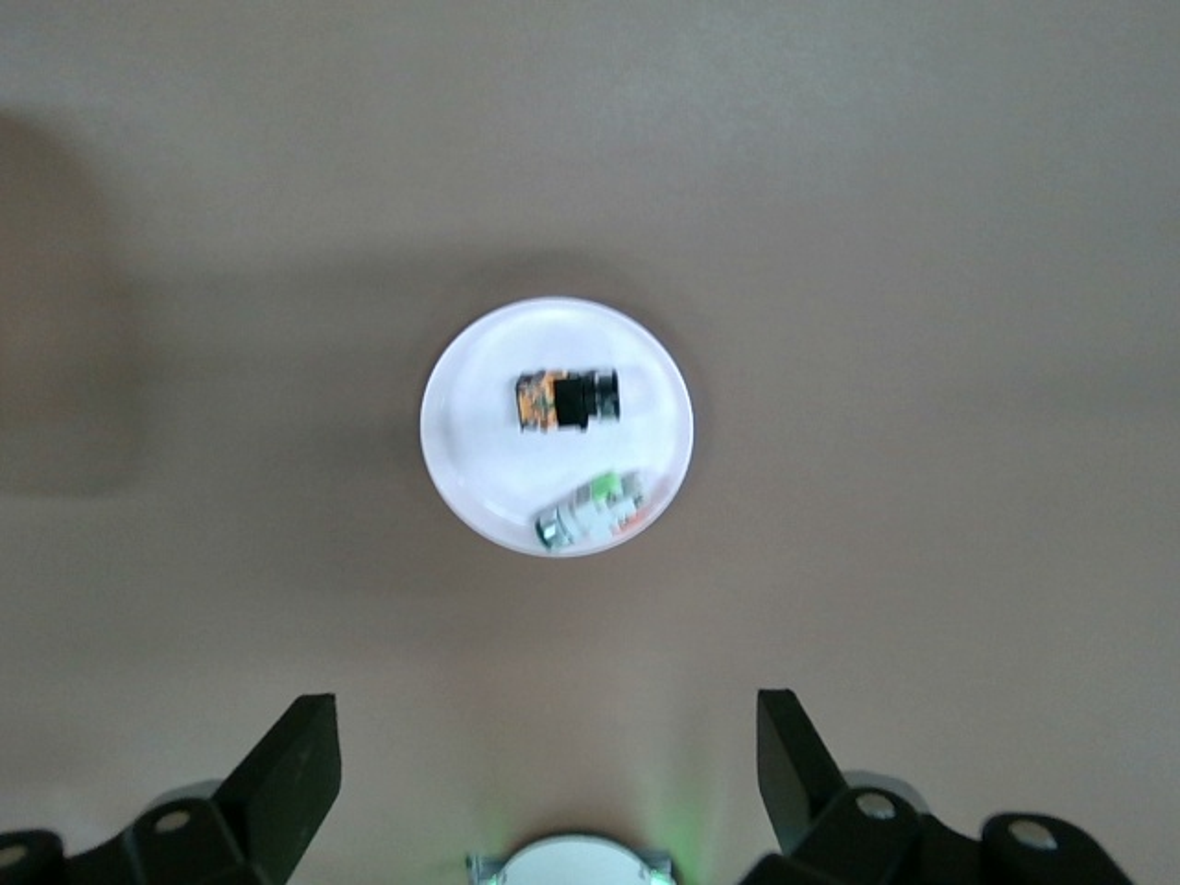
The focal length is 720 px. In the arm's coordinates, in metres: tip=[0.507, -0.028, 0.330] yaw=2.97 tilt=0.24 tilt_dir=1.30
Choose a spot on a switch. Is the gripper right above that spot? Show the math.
Switch: at (566, 399)
Going straight down, the gripper lands at: (583, 357)
Gap right in the picture ≈ -0.011 m
Gap up in the picture ≈ -0.023 m
Picture right, in the arm's axes = (cos(yaw), sin(yaw)) = (cos(2.97), sin(2.97)) = (-0.985, 0.171)
Picture up, in the arm's axes = (-sin(yaw), cos(yaw)) = (-0.171, -0.985)
Move = gap right × picture right + gap up × picture up = -0.011 × (-0.985, 0.171) + (-0.023) × (-0.171, -0.985) = (0.015, 0.021) m
Target = tip + move = (0.507, -0.028) + (0.015, 0.021) = (0.522, -0.007) m
Length of the move = √(0.015² + 0.021²) = 0.026 m
Lined up (within 0.02 m)? 0.026 ≥ 0.02, so no
